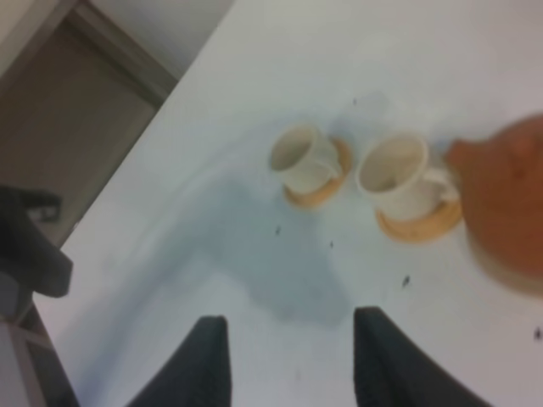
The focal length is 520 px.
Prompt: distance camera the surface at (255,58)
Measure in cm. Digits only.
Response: 62.2

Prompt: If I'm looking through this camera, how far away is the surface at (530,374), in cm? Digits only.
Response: 8.7

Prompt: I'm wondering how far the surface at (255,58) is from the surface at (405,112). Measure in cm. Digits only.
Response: 26.7

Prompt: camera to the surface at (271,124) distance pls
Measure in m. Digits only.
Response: 0.531

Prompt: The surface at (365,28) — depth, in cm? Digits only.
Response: 50.3

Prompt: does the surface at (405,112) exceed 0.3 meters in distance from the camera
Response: yes

